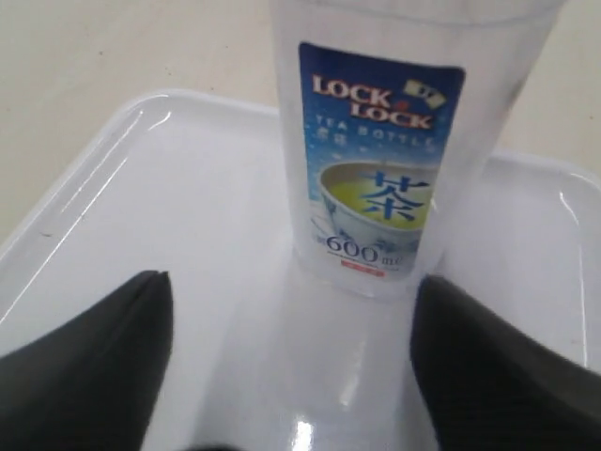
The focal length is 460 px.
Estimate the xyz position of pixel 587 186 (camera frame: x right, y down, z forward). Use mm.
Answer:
(137, -9, 222)

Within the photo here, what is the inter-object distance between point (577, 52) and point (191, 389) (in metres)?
0.295

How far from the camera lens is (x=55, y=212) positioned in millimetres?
225

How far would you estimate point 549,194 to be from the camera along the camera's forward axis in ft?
0.730

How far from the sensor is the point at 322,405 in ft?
0.554

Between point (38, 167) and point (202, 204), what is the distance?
98 millimetres

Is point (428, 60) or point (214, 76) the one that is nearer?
point (428, 60)

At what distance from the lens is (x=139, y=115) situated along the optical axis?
26.9 centimetres

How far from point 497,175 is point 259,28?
7.60 inches

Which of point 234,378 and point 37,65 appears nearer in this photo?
point 234,378

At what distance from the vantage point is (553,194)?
8.75 inches

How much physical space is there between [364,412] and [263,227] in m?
0.091

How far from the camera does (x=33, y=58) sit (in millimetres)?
318

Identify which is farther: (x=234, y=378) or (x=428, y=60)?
(x=234, y=378)

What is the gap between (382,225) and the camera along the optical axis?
0.148 metres

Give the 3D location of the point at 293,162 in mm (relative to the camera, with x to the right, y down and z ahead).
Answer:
(-2, -14, 147)

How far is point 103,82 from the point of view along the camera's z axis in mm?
297

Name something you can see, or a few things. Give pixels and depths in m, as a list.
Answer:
- white tray (142, 197): 0.233 m
- container (379, 179): 0.131 m
